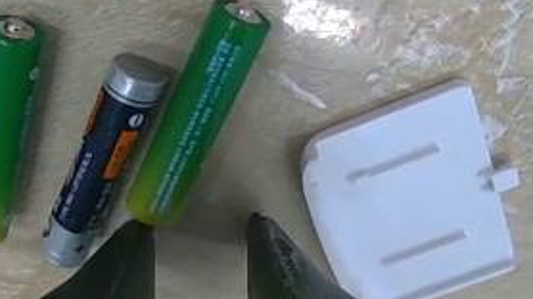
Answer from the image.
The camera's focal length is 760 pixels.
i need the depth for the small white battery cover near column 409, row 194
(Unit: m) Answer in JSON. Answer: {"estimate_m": 0.145}
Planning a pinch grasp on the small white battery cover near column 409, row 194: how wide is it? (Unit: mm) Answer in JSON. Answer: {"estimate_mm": 36}
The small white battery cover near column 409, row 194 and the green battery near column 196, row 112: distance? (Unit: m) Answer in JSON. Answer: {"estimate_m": 0.048}
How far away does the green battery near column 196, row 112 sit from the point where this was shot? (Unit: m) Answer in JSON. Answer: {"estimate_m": 0.124}
